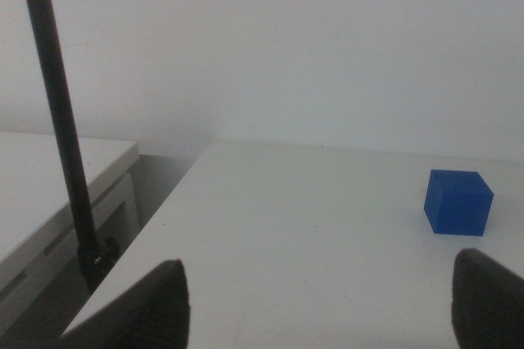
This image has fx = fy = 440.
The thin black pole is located 41cm from the end effector's fingertips.
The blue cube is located 36cm from the end effector's fingertips.
